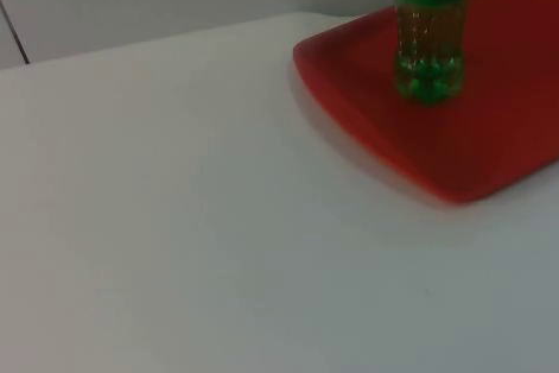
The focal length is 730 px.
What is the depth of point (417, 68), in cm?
61.5
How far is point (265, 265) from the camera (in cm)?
52.6
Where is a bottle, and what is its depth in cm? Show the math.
Position in the image: (430, 67)
Edges: (399, 43), (462, 43)
Span in the image = 462 − 399 = 63 px
Real span ≈ 5.2 cm
Depth = focal length × real span / span in the image = 730 × 5.2 / 63 = 60.3 cm
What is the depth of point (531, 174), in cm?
58.4
